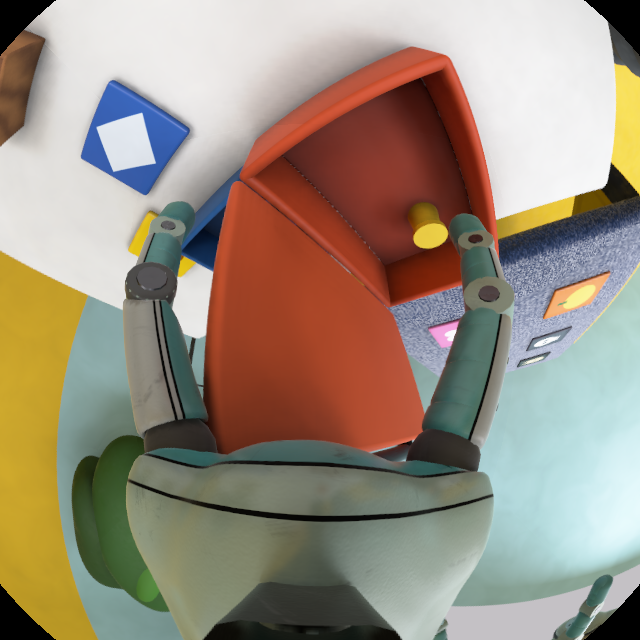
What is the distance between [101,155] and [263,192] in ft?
0.56

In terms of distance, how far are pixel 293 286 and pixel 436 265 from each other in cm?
20.6

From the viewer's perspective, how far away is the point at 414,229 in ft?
0.67

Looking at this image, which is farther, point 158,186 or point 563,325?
point 563,325

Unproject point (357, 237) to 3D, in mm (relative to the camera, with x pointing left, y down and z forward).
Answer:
(-39, -87, 251)

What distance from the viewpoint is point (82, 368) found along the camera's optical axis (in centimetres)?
89.9

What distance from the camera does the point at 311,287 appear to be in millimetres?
136

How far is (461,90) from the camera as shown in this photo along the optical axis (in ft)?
0.24

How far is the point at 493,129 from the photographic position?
127 mm

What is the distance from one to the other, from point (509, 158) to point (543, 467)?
2145mm

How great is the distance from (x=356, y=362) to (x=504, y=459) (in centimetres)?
207.8

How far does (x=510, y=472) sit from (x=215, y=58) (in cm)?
230.5

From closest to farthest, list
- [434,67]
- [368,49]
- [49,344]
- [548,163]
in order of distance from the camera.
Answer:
1. [434,67]
2. [368,49]
3. [548,163]
4. [49,344]

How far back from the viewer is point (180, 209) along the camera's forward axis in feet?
0.31

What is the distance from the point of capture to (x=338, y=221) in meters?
0.22

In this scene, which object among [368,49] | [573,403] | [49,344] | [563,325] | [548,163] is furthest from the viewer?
[573,403]

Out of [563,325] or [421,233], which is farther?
[563,325]

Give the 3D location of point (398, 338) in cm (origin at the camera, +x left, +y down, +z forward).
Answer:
(-8.2, 1.9, 25.1)

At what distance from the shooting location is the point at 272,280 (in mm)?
108

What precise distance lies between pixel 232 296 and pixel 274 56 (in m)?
0.16

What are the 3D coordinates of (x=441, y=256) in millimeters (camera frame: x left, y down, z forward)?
(-140, -73, 258)

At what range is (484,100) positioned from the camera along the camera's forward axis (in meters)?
0.11
